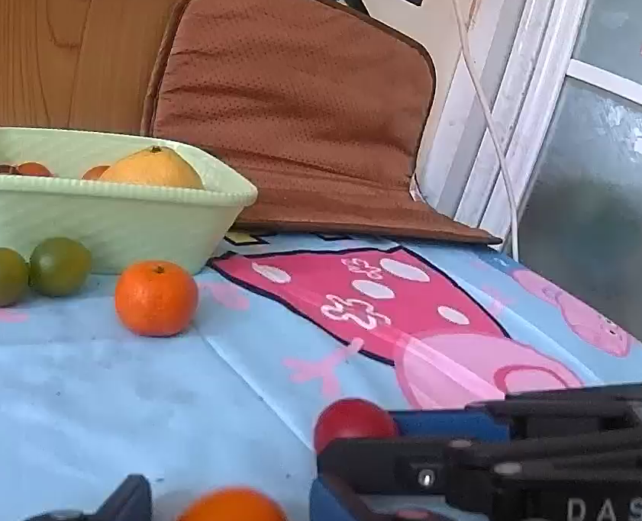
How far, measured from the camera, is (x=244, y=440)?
8.00 inches

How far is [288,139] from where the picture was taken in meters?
0.618

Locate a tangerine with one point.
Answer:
[156, 297]

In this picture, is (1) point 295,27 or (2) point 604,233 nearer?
(1) point 295,27

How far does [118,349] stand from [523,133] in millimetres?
634

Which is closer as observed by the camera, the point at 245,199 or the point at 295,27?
the point at 245,199

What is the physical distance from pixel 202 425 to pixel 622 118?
0.635 meters

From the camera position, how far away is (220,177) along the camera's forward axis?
0.374m

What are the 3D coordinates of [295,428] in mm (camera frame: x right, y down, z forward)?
(-10, 67, 220)

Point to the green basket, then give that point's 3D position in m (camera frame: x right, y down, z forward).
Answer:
(104, 220), at (-0.109, -0.023, 0.276)

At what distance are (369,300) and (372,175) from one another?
368 millimetres

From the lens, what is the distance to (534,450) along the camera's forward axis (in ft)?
0.478

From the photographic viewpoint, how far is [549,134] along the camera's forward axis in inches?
27.35

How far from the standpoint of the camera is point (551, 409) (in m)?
0.197

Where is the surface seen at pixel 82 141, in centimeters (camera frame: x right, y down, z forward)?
(-17.9, -9.7, 40.7)

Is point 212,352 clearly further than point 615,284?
No

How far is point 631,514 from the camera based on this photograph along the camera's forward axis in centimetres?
11.4

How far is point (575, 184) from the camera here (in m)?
0.675

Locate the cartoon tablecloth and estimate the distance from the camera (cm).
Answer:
[88, 380], 20.5 cm

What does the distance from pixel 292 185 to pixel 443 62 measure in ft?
1.076
